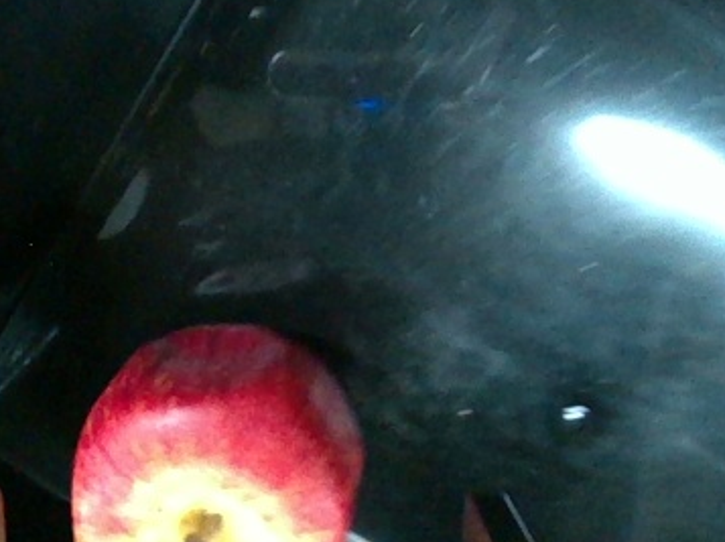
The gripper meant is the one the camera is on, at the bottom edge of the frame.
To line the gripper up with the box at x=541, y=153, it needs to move 79 millimeters right.
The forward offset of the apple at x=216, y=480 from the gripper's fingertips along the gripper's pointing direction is 7 millimeters.
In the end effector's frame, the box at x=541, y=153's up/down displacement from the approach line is 82 millimeters up.
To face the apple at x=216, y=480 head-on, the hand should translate 4 millimeters left and 10 millimeters up.
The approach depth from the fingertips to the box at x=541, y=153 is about 52 millimeters.
